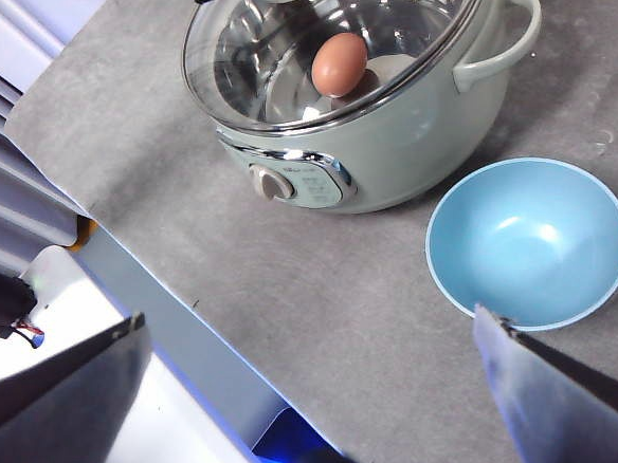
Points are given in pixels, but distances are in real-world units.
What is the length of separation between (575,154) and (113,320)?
448 mm

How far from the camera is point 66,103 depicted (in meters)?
0.696

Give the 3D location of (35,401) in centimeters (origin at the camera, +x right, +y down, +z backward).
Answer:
(-4.7, 3.0, -8.4)

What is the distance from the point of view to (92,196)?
58.4 cm

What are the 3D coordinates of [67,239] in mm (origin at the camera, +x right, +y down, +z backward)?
(-807, 27, -1617)

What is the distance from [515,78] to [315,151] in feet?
0.702

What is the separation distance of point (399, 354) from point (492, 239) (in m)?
0.112

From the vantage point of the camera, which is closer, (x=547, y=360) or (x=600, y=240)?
(x=547, y=360)

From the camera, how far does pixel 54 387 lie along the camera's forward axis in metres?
0.089

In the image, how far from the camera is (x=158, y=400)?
0.432m

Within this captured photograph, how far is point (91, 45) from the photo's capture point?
2.421 feet

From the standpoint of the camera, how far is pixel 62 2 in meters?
1.253

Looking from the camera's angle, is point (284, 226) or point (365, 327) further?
point (284, 226)

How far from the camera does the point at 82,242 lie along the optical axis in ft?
5.385

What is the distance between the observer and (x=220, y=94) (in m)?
0.379

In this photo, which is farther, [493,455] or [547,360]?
[493,455]

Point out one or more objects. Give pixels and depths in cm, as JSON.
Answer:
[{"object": "steamer", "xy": [393, 140], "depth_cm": 31.9}, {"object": "brown egg", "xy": [340, 62], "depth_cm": 39.4}]
